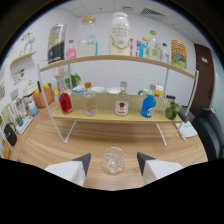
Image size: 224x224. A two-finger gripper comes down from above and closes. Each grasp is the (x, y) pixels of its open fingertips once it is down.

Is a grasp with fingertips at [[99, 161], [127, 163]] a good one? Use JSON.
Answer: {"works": true}

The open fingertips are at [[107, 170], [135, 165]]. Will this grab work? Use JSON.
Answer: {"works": false, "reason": "slips"}

